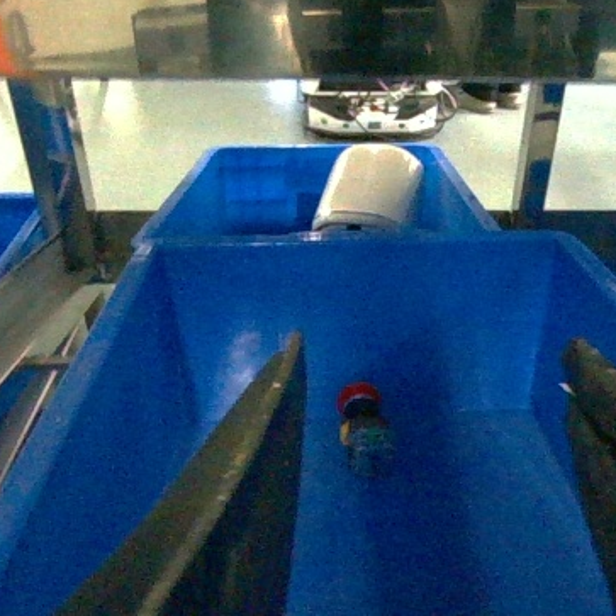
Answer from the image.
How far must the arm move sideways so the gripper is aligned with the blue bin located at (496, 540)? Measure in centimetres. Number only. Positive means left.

-8.4

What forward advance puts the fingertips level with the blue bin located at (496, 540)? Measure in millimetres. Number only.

229

